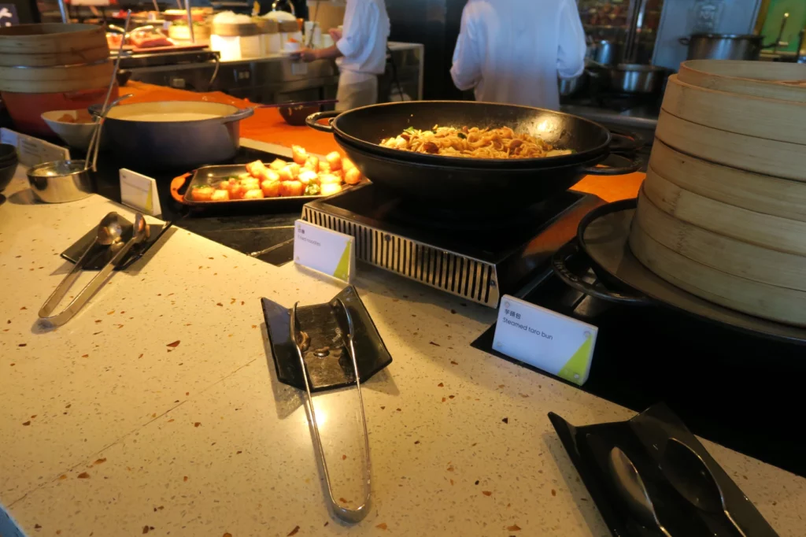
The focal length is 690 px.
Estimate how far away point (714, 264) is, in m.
0.67
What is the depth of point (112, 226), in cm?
102.3
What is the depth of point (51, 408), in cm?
70.8
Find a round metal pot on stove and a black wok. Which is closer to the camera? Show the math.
Round metal pot on stove: at (173, 133), depth ≈ 119.9 cm
Black wok: at (466, 171), depth ≈ 77.9 cm
Depths: 77.9 < 119.9
Closer: black wok
